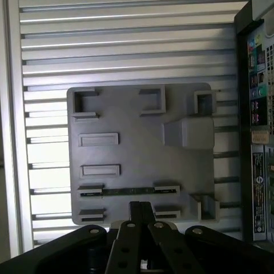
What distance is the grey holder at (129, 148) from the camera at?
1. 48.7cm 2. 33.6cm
2. 33.6cm
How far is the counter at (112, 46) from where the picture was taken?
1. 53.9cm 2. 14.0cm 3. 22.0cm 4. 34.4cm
4. 34.4cm
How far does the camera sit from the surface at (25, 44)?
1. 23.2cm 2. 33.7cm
2. 33.7cm
